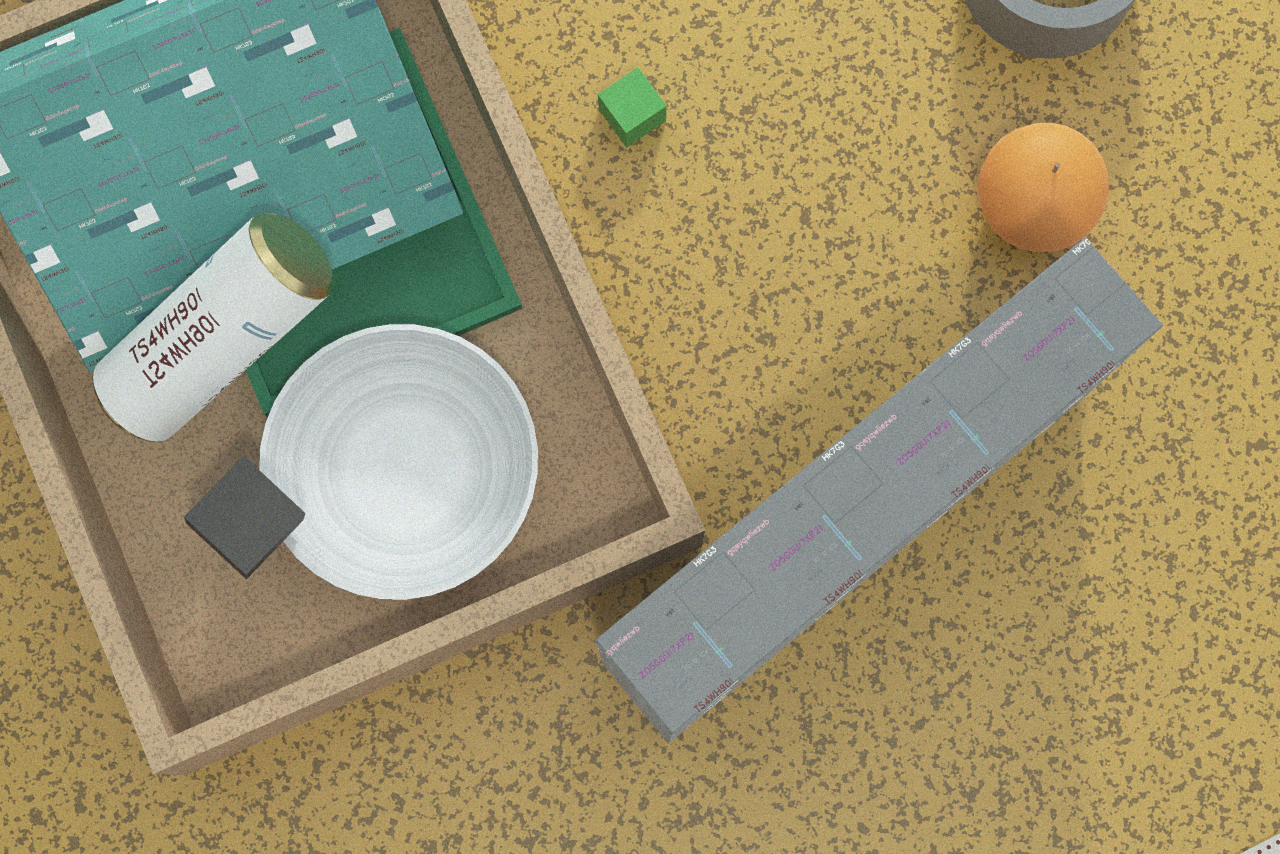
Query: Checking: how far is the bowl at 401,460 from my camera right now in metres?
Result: 1.147 metres
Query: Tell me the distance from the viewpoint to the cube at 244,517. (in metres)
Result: 1.062 metres
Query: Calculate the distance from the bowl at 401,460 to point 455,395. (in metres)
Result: 0.046 metres
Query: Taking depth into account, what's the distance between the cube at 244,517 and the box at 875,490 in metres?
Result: 0.321 metres
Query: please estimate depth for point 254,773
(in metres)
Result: 1.126 metres
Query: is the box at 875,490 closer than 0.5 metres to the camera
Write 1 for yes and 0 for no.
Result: 0
